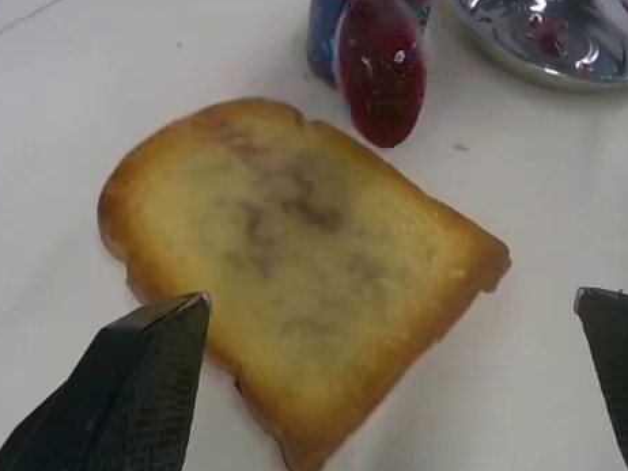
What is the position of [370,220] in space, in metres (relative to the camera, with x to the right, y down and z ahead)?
(0.022, -0.005, 0.203)

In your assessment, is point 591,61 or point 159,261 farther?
point 591,61

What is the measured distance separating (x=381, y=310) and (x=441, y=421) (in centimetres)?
4.3

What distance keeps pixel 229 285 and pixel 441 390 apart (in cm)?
8.2

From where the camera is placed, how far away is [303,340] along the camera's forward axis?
17.2cm

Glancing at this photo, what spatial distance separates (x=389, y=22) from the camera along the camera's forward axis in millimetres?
139

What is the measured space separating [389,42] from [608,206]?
165mm

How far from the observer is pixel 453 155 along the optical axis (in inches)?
10.12

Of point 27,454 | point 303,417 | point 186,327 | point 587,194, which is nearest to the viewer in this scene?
point 27,454

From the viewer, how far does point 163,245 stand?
0.189 meters

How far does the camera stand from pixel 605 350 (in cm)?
8.8

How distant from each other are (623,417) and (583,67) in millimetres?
283

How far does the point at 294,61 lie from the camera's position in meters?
0.289

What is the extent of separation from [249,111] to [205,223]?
65 mm

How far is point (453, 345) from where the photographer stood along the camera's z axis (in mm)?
195

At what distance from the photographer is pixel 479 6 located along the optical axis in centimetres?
32.9

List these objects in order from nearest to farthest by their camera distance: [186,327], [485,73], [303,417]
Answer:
[186,327] < [303,417] < [485,73]

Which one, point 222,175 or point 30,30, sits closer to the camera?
point 222,175

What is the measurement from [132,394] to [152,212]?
13.5 centimetres

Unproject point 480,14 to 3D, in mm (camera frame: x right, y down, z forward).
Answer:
(102, -136, 327)

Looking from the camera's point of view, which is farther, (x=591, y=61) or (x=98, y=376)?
(x=591, y=61)

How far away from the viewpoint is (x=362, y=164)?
0.221m

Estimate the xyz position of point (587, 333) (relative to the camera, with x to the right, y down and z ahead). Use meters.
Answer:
(0.051, 0.018, 0.095)
